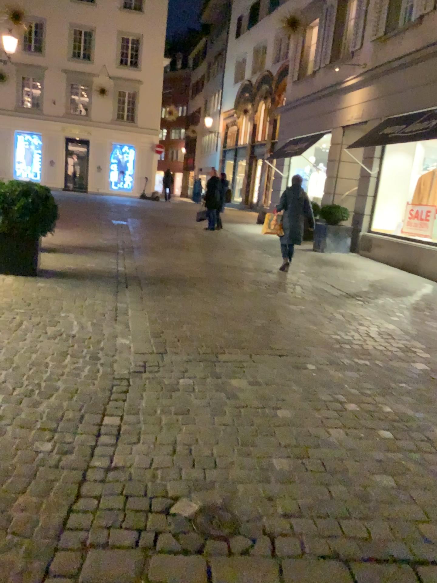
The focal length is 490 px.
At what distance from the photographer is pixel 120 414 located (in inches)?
103

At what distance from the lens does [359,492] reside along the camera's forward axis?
2133 millimetres

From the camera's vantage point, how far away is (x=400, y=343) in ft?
14.3

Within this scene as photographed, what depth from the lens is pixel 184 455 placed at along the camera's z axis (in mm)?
2291

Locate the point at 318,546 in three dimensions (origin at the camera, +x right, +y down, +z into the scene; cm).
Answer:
(37, 96, 179)

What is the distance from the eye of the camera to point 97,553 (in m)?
1.66

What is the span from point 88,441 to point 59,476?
285 millimetres

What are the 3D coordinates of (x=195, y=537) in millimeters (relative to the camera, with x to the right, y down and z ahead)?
(-80, 925, 1780)

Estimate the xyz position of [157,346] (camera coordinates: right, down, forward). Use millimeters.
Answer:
(-462, 465, 3701)

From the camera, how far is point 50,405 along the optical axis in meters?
2.59

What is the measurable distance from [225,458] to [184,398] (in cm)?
65

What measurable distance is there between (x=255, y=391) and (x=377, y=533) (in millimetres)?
1275

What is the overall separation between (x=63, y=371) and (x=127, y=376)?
394 mm

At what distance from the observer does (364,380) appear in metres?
3.43

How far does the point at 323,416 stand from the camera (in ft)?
9.20

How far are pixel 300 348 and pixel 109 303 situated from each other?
6.25ft

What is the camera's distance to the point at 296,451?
2410 millimetres

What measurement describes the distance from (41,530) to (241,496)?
0.79 meters
